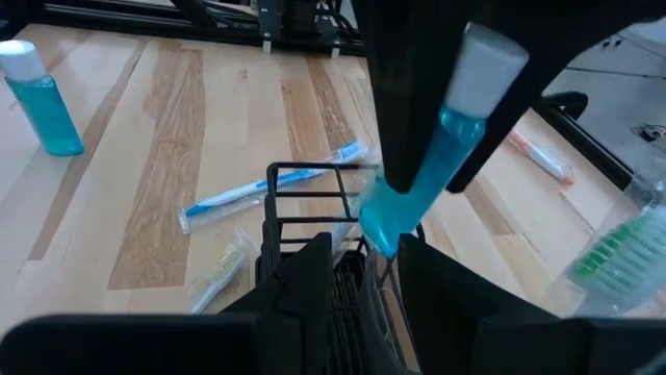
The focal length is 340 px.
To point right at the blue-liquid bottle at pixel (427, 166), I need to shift 2.2 centimeters to the right and 2.2 centimeters up.
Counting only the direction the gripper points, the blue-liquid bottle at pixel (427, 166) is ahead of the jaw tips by 1.6 centimeters.
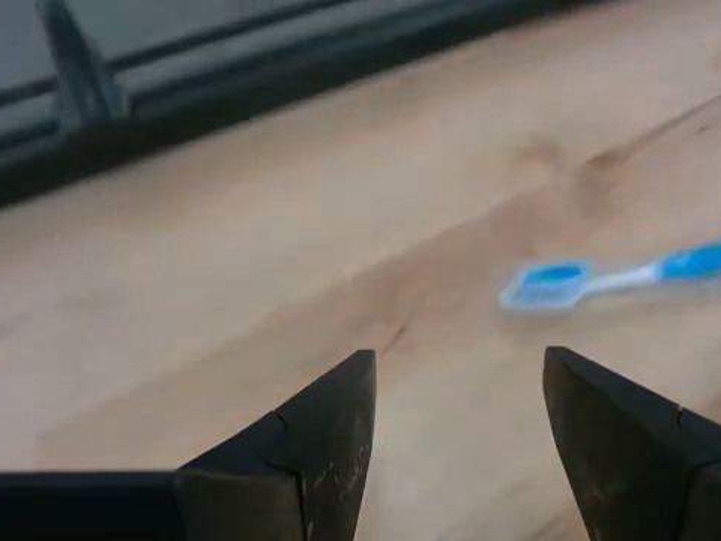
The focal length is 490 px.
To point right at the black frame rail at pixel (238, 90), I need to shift 9.0 centimeters to the left and 5.9 centimeters up.
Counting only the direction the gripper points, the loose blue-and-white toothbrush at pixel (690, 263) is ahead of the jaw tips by 9.0 centimeters.
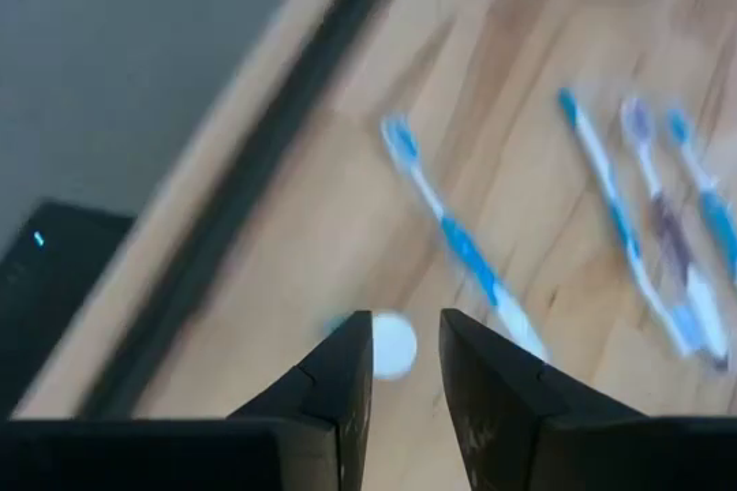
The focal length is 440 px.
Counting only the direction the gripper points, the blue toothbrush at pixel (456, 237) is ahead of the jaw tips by 14.6 centimeters.
